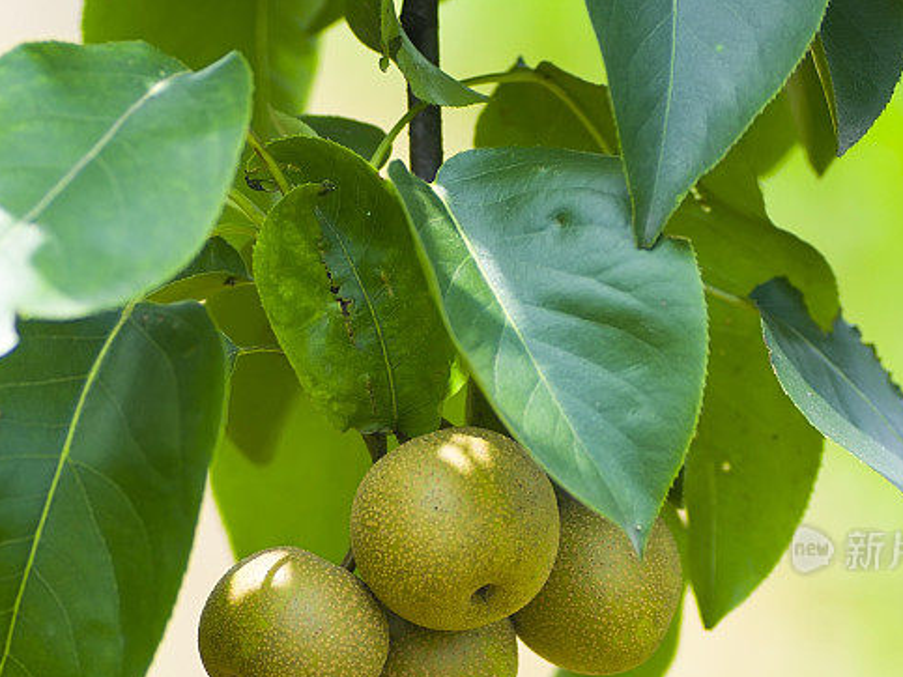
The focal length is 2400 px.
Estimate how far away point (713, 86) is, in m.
0.511
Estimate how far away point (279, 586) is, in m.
0.540
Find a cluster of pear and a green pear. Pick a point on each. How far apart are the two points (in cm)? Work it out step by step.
Cluster of pear: pixel (438, 599), depth ≈ 53.0 cm
Green pear: pixel (455, 528), depth ≈ 51.9 cm
Offset in the image plane ≈ 1.6 cm
Depth offset = 53.0 − 51.9 = 1.1 cm
Total distance = √(offset in the image plane² + depth offset²) = √(1.6² + 1.1²) = 1.9 cm
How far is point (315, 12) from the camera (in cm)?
75.9
